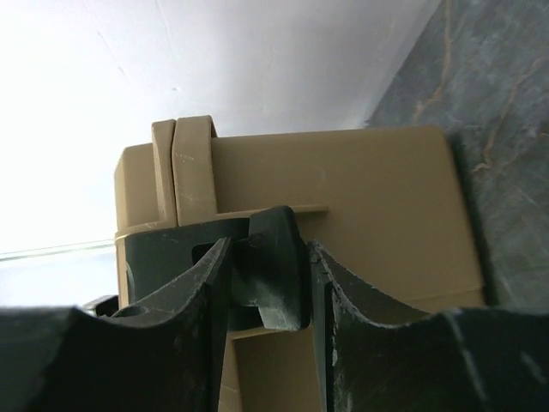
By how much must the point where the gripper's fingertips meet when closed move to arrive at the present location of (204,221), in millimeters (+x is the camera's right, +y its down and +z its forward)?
(-31, -11, 12)

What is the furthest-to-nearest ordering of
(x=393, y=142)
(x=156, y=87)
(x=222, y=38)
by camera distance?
1. (x=156, y=87)
2. (x=222, y=38)
3. (x=393, y=142)

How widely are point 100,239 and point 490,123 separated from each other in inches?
34.59

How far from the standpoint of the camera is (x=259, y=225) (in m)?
0.137

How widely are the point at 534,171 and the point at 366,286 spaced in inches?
5.03

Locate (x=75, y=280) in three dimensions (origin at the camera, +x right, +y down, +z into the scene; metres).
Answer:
(-0.483, 0.179, 0.816)

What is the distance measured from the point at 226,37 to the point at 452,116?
18.3 cm

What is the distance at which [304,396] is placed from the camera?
16.2 cm

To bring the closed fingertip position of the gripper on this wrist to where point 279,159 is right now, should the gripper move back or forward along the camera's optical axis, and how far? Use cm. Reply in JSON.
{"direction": "forward", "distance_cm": 4.0}

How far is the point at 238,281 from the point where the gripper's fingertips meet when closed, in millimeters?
20

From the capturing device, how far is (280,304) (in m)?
0.126

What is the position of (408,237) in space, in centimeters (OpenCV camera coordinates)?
(7.8, 1.7, 19.2)

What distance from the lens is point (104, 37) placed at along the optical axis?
0.258m

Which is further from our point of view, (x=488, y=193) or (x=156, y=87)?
(x=156, y=87)

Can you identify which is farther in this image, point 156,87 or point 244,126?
point 244,126

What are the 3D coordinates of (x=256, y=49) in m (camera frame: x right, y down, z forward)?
(-0.015, -0.137, 0.290)

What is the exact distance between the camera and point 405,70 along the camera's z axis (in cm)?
27.0

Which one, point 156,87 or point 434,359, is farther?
point 156,87

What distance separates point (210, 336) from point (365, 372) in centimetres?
4.7

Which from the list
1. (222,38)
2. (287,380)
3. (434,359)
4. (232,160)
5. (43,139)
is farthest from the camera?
(43,139)

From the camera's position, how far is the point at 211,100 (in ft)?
1.165

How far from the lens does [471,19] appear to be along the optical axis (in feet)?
0.624

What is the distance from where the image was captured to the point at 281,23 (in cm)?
26.6

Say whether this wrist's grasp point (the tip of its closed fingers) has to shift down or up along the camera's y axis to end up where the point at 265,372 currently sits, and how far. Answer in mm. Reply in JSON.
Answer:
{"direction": "down", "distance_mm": 60}

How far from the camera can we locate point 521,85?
0.531 ft

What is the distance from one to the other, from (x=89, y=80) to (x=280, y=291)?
28.4cm

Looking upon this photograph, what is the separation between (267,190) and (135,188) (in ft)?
0.247
